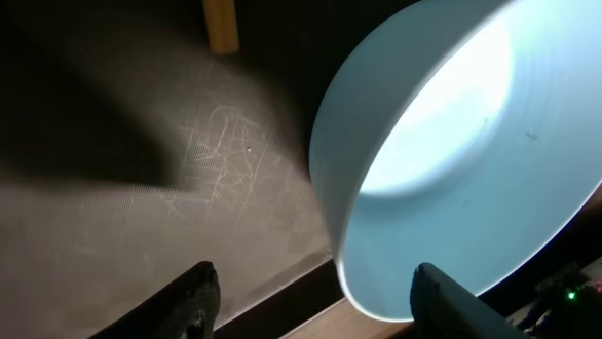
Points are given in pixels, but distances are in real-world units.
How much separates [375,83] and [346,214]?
3.4 cm

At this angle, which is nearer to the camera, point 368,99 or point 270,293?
point 368,99

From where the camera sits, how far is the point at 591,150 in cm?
12.2

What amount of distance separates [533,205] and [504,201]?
1.1 cm

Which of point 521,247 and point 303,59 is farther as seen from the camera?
point 521,247

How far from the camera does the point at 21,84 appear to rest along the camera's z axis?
0.259 ft

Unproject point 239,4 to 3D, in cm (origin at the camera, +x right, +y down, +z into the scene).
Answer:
(-1.6, -4.3, 8.7)

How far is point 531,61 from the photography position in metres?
0.121

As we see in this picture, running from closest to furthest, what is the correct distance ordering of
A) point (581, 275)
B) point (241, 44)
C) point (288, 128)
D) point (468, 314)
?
point (468, 314), point (241, 44), point (288, 128), point (581, 275)

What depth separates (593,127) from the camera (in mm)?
119

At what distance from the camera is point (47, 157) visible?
0.090m

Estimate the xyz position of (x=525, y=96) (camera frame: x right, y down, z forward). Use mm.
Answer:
(90, -29, 130)

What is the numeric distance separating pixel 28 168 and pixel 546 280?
0.331m

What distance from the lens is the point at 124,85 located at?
87mm

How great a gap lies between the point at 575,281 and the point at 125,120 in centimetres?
32.8

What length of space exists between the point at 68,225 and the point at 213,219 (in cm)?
4.3

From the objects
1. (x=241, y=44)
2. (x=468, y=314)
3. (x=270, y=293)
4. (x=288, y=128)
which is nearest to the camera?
(x=468, y=314)

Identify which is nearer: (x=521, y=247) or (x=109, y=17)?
(x=109, y=17)

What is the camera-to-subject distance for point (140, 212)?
109mm

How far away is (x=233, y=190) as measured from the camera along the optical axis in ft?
0.387

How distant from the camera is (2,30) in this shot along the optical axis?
7.3cm

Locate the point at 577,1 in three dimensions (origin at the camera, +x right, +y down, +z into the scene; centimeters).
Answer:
(8.5, -5.2, 9.8)
